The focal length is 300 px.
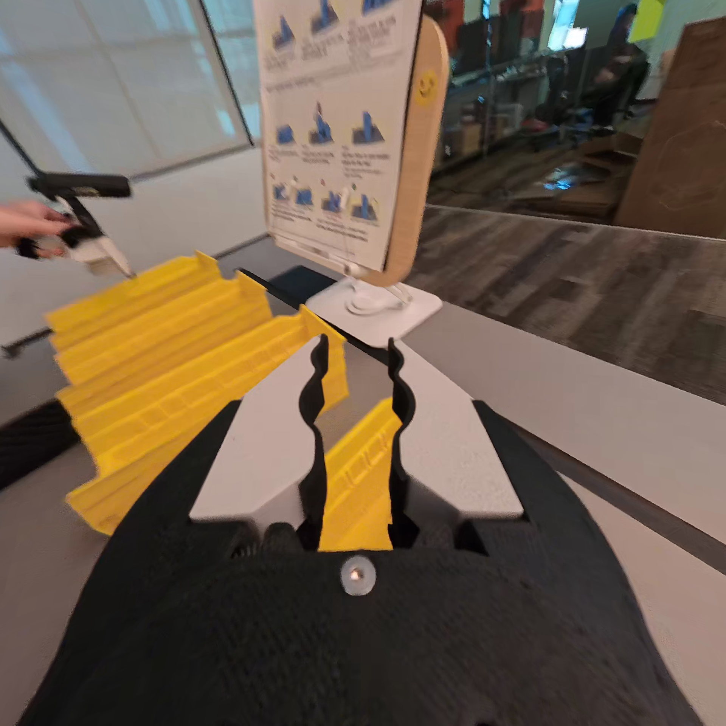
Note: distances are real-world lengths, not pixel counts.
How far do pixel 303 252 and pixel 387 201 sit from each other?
0.159 metres

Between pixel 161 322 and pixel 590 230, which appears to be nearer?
pixel 161 322

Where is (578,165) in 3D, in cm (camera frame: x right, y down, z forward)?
(189.2, -173.9, 267.7)

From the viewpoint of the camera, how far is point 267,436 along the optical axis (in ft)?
0.266

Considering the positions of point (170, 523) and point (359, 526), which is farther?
point (359, 526)

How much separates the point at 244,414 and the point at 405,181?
30.6 cm

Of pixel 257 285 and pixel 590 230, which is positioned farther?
pixel 590 230

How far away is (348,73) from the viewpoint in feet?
1.053

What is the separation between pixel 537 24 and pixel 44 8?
4.834 m

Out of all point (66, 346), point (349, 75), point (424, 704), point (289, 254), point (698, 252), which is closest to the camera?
point (424, 704)

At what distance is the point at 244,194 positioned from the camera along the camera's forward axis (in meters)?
2.860

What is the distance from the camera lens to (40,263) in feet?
7.093

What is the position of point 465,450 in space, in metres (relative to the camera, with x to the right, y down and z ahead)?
(0.026, 0.022, 0.077)

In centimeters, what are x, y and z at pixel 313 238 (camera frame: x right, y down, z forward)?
(-7.1, -17.8, 43.6)

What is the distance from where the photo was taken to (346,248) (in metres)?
0.388

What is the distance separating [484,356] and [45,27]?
10.588 feet

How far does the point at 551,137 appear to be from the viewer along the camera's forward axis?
13.256ft

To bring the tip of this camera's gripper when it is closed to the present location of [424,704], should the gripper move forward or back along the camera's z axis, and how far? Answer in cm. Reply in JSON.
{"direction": "back", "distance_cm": 11.5}

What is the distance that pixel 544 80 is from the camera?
13.023ft

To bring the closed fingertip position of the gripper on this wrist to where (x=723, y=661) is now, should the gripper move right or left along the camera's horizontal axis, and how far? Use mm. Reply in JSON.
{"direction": "right", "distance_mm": 234}

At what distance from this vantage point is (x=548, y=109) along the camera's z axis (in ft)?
12.588

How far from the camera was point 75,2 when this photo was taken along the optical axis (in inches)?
73.54

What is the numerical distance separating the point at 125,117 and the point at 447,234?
253.6 cm

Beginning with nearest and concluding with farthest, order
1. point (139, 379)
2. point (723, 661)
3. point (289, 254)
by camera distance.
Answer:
point (723, 661) < point (139, 379) < point (289, 254)

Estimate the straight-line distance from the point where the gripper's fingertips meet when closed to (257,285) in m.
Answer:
0.384

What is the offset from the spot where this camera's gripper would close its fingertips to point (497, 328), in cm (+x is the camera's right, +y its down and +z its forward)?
(20.6, -4.0, 31.2)

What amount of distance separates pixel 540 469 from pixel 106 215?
318.9cm
